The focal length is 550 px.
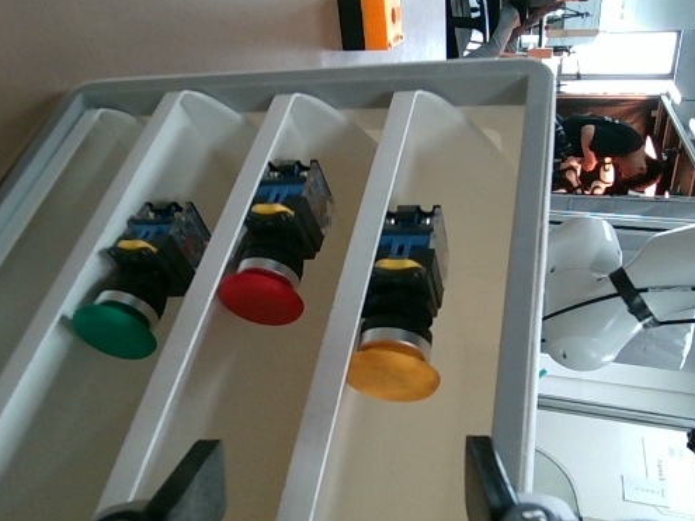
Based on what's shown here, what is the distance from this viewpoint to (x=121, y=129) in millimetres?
328

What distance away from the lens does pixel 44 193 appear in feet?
1.004

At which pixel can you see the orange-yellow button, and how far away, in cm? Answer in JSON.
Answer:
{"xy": [396, 370], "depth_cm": 20.3}

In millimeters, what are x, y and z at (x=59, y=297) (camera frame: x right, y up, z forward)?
(-126, -16, 246)

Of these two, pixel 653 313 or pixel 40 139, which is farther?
pixel 653 313

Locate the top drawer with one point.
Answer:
[452,333]

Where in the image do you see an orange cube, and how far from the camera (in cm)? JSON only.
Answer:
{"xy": [369, 18], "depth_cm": 70.3}

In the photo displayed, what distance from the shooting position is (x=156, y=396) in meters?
0.209

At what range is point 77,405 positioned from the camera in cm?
25.2

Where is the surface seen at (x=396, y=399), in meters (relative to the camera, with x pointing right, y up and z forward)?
(0.020, -0.055, 0.216)

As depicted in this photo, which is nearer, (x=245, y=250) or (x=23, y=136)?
(x=245, y=250)

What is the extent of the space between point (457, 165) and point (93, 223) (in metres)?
0.180

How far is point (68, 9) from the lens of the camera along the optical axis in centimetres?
33.6

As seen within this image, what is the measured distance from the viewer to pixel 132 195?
280 mm

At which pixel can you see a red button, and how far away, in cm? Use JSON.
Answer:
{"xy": [261, 298], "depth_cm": 23.7}

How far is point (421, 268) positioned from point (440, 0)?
1213 millimetres

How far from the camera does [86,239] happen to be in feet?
0.860

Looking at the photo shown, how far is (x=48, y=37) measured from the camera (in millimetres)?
326

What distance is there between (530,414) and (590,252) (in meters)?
0.679

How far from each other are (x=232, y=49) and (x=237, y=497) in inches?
15.93

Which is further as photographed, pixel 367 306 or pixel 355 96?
pixel 355 96
